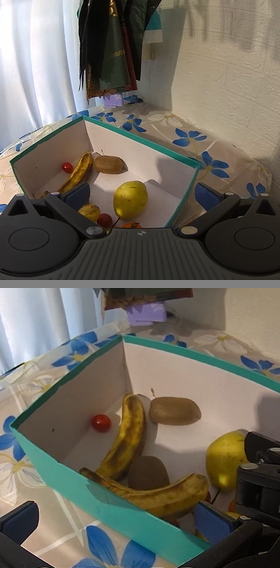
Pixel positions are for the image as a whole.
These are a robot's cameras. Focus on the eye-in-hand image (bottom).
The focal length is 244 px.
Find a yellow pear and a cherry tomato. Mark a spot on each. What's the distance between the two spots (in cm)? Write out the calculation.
Yellow pear: at (225, 460), depth ≈ 24.6 cm
Cherry tomato: at (100, 422), depth ≈ 34.0 cm
Offset in the image plane ≈ 14.8 cm
Depth offset = 34.0 − 24.6 = 9.4 cm
Distance = √(offset in the image plane² + depth offset²) = √(14.8² + 9.4²) = 17.5 cm
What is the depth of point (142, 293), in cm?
35.1
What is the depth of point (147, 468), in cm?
26.9
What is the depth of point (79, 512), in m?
0.283
